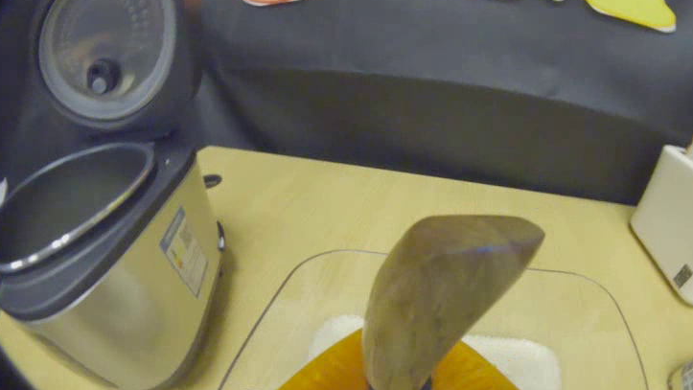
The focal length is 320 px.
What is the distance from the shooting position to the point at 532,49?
0.354 meters

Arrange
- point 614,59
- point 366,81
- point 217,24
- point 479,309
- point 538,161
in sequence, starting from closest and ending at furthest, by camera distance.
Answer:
point 479,309 → point 614,59 → point 538,161 → point 366,81 → point 217,24

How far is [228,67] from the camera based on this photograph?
642mm

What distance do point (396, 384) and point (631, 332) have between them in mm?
307

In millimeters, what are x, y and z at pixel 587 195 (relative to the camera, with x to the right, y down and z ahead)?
(416, -5, 435)

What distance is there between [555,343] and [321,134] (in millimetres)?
562

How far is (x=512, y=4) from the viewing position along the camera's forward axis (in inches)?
13.18

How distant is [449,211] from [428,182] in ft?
0.327

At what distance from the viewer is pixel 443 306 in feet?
0.230

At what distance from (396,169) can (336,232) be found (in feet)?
0.822

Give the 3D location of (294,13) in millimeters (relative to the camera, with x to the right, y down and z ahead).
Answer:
(-113, -392, 507)

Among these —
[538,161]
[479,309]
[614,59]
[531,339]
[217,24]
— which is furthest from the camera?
[217,24]

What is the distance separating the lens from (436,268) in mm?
70

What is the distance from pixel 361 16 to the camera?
0.457 metres

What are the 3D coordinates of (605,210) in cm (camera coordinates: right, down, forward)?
(43.1, 2.2, 40.0)

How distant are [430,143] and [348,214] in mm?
214

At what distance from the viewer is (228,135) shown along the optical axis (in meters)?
0.768

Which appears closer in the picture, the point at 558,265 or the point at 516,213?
the point at 558,265

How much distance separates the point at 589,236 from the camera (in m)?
0.345

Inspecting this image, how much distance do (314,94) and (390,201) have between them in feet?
0.948

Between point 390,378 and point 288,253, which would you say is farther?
point 288,253

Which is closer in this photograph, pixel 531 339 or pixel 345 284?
pixel 531 339

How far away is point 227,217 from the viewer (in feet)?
1.445
